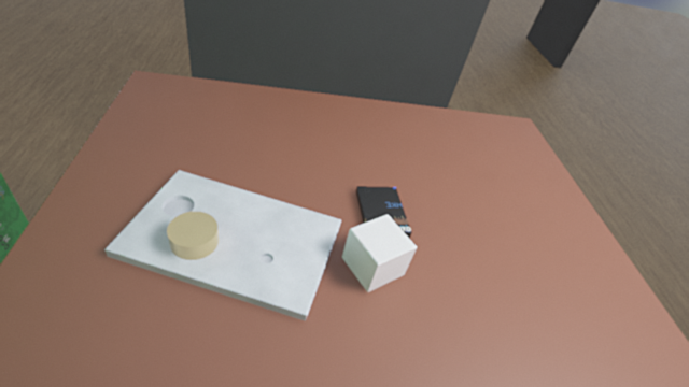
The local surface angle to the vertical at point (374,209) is 90 degrees.
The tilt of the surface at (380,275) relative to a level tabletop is 90 degrees.
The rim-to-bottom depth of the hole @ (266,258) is 0.4cm.
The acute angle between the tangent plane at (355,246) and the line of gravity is 1 degree.
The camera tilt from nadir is 47 degrees.
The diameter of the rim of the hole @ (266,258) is 1.1cm.
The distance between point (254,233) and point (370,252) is 9.8cm.
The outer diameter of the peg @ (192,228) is 3.6cm.
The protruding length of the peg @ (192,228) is 1.6cm.
